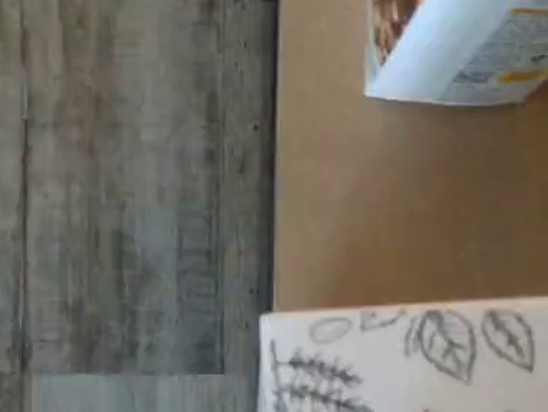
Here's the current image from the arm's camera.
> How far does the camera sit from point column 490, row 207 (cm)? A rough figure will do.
32 centimeters.
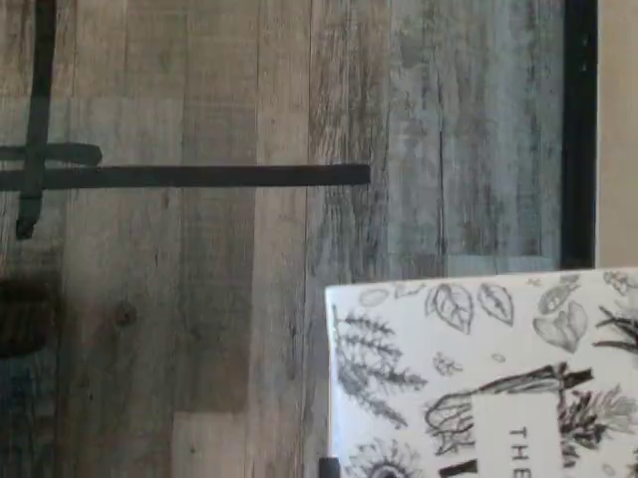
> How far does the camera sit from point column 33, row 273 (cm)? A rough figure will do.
53 centimeters.
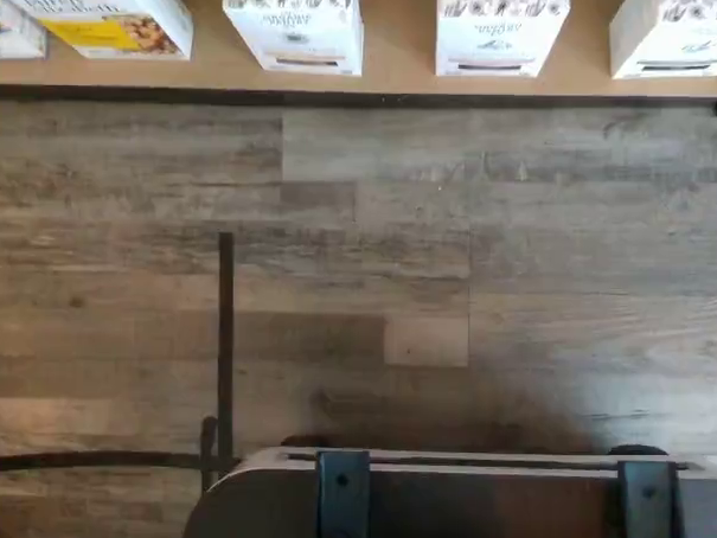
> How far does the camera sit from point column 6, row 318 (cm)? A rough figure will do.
96 centimeters.
